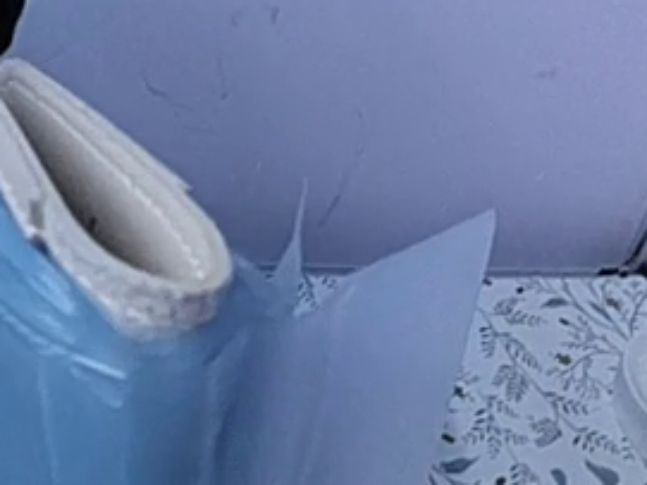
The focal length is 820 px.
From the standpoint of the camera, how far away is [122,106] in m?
0.626

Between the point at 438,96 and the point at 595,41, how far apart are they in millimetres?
150

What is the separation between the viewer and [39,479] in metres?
0.069

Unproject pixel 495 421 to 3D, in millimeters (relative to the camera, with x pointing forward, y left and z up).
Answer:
(599, -131, -135)

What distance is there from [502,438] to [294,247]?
0.797 ft

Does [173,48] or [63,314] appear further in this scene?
[173,48]

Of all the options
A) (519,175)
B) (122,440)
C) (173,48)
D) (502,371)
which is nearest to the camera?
(122,440)

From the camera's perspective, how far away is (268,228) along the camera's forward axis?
0.730 meters

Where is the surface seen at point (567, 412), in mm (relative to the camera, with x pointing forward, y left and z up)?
(620, -194, -135)

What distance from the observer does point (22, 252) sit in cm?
6.7

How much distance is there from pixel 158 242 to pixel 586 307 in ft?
2.332

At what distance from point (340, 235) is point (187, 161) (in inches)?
6.42

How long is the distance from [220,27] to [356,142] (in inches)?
6.25

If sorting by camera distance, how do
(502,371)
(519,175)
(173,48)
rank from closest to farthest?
(173,48), (502,371), (519,175)

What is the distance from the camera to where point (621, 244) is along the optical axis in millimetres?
837

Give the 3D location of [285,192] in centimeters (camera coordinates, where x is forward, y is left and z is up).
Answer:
(70.9, 3.3, 4.4)

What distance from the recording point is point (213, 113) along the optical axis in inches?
25.41

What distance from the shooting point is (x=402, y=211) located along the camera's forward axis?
74.8 cm

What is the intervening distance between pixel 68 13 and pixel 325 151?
9.65 inches

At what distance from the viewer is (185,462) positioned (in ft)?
0.198

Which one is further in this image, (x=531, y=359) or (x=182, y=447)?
(x=531, y=359)

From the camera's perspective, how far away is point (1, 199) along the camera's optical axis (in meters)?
0.069

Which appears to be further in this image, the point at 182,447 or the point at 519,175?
the point at 519,175
